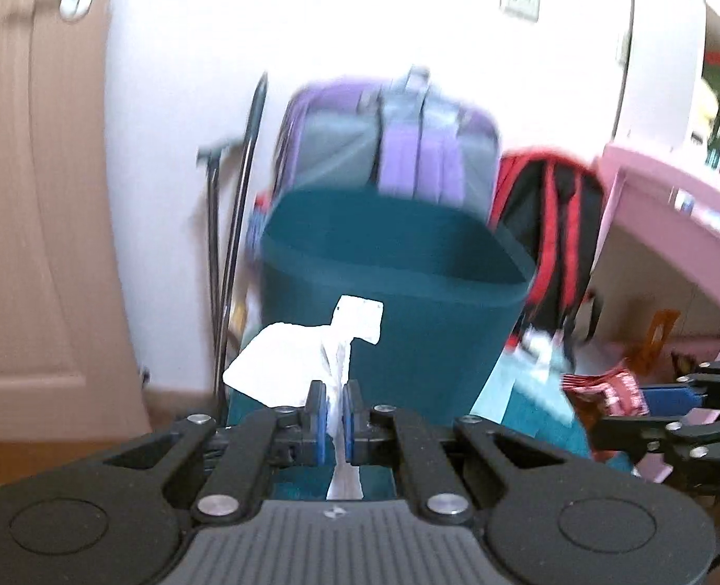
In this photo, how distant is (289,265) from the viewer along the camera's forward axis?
253 millimetres

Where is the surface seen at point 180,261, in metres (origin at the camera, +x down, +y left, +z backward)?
(-0.062, 0.348, -0.703)

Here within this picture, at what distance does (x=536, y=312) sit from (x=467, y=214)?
0.37 meters

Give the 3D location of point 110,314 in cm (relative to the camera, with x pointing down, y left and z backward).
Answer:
(4.0, 46.4, -62.3)

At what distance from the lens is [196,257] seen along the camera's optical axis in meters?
0.70

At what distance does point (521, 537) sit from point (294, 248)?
1.361 feet

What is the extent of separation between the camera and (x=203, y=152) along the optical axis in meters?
0.52

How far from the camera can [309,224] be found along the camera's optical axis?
442mm

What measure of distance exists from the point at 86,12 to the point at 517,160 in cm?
74.3

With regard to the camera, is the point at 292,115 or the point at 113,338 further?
the point at 113,338

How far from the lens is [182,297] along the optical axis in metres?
0.74

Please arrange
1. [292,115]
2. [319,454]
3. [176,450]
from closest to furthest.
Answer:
[176,450] → [319,454] → [292,115]

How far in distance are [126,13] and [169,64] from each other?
13.5cm

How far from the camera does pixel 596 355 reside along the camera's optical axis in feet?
2.84

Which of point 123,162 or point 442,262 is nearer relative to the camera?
point 442,262

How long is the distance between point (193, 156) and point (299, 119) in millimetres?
261

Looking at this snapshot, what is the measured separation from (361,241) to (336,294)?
22.7 cm

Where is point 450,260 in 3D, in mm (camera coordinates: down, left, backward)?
(-38, -108, -457)

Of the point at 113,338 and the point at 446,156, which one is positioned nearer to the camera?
the point at 446,156

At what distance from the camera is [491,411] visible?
0.56 m

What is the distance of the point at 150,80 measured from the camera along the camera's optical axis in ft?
1.70

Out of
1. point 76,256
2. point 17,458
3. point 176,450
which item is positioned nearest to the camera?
point 176,450

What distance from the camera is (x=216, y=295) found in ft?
2.24
